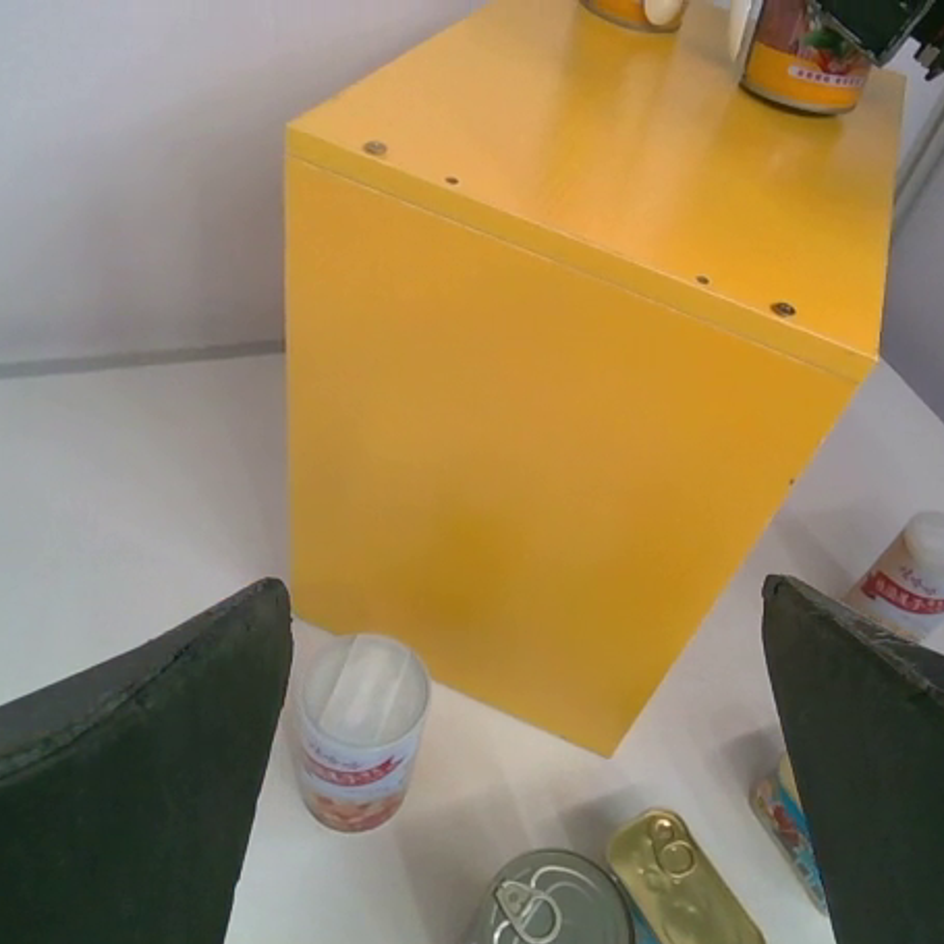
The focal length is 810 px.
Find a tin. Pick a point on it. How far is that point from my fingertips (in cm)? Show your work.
Where the fingertips would meet: at (525, 600), depth ~ 14.9 cm
Tin: at (552, 928), depth ~ 36.8 cm
Forward = object depth - fingertip depth = 36.8 - 14.9 = 21.9 cm
Right of the fingertips ~ 0.9 cm
Down from the fingertips ~ 17.8 cm
Straight-line distance = sqrt(forward**2 + right**2 + down**2) = sqrt(21.9**2 + 0.9**2 + 17.8**2) = 28.2 cm
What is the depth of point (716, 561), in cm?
38.2
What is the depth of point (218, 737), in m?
0.116
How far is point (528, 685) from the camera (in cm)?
51.3
